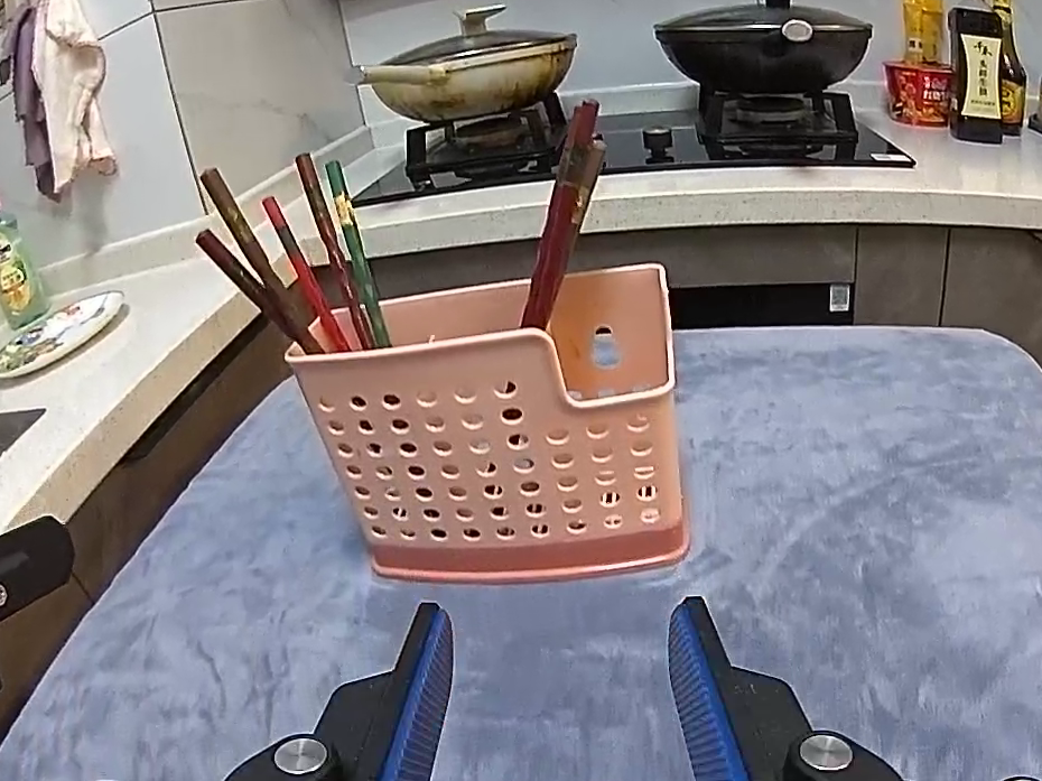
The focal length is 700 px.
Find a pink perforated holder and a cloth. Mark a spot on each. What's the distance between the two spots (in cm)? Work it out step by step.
Pink perforated holder: at (490, 449), depth ≈ 33.0 cm
Cloth: at (66, 59), depth ≈ 63.7 cm
Gap in the image plane ≈ 81.1 cm
Depth gap = 63.7 - 33.0 = 30.7 cm
Straight-line distance = √(gap in the image plane² + depth gap²) = √(81.1² + 30.7²) = 86.7 cm
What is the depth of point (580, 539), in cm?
35.9
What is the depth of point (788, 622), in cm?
31.8
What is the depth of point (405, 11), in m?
1.118
